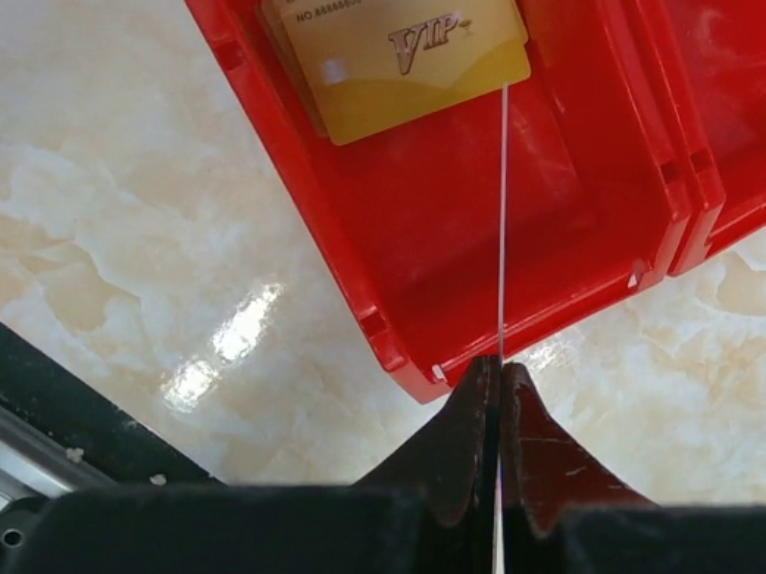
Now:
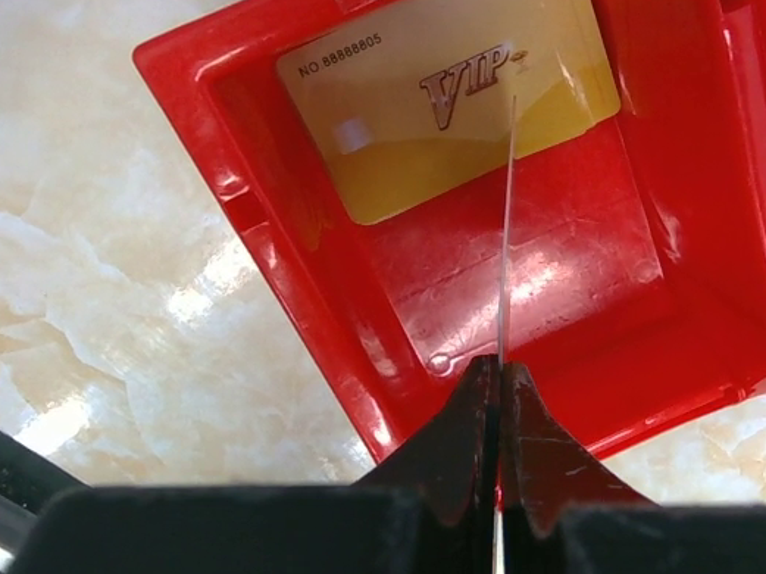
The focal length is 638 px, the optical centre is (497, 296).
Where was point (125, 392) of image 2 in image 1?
[140, 307]
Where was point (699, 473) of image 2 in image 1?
[649, 376]
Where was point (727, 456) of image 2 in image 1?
[671, 359]
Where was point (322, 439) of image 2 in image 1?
[311, 348]
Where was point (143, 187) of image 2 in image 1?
[155, 124]
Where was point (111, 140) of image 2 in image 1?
[129, 86]
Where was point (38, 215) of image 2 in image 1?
[71, 151]
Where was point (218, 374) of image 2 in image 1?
[218, 288]
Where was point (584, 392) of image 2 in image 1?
[529, 280]
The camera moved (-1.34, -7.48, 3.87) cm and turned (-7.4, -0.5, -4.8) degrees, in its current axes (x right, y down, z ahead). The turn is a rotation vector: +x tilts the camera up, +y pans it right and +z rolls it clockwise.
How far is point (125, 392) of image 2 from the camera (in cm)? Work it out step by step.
Match in image 1: (140, 307)
Lens distortion: small
Corrected for the turn = (140, 307) rotated by (7.4, 0.5, 4.8) degrees = (148, 195)
Parallax in y = 195 - 392 = -197 px
Pixels from centre = 195 - 296 = -101 px
Depth = (focal length × move down - pixels from centre × move ahead) / parallax = (638 × (-7.48) - (-101) × 3.87) / (-197) = (-4772.24 - (-390.87)) / (-197) = -4381.37 / (-197) = 22.2 cm
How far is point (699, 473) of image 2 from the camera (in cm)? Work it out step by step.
Match in image 1: (649, 376)
Lens distortion: small
Corrected for the turn = (649, 376) rotated by (7.4, 0.5, 4.8) degrees = (650, 306)
Parallax in y = 306 - 473 = -167 px
Pixels from centre = 306 - 296 = 10 px
Depth = (focal length × move down - pixels from centre × move ahead) / parallax = (638 × (-7.48) - 10 × 3.87) / (-167) = (-4772.24 - 38.7) / (-167) = -4810.94 / (-167) = 28.8 cm
